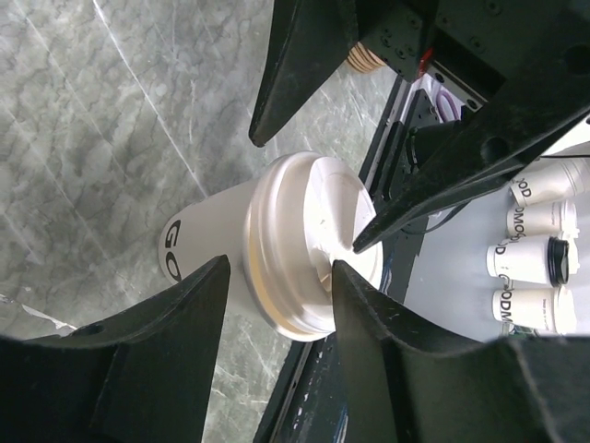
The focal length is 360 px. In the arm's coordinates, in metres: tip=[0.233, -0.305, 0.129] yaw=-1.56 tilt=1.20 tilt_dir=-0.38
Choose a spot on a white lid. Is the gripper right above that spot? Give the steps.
White lid: at (312, 205)
Where the gripper would land: (279, 266)
Error right in the image ≈ 0.011 m
Error up in the image ≈ 0.026 m
Image right, in the arm's axes = (cos(yaw), sin(yaw)) = (cos(-1.56), sin(-1.56)) = (0.011, -1.000)
Image up, in the arm's axes = (-sin(yaw), cos(yaw)) = (1.000, 0.011)
Move = error right × image right + error up × image up = 0.011 × (0.011, -1.000) + 0.026 × (1.000, 0.011) = (0.026, -0.011) m
Target = tip + move = (0.233, -0.305) + (0.026, -0.011) = (0.259, -0.316) m
Length of the move = √(0.026² + (-0.011)²) = 0.028 m
Lined up (within 0.02 m)? 0.028 ≥ 0.02, so no
